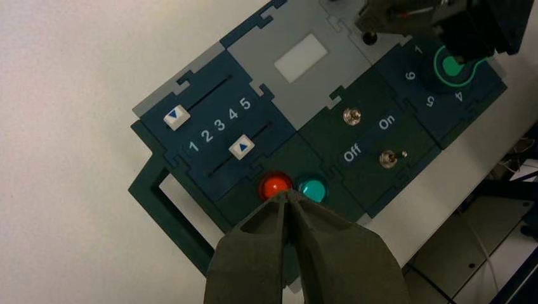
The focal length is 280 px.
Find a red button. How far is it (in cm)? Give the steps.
Pixel: (275, 183)
Edge pixels: (258, 191), (288, 177)
Size in the image = sqrt((288 - 258)^2 + (191 - 177)^2) = 33 px
True size ≈ 2.9 cm
Depth = focal length * true size / size in the image = 280 * 2.9 / 33 = 24.6 cm
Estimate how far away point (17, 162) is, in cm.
30.5
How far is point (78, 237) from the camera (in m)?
0.310
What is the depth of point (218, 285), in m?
0.070
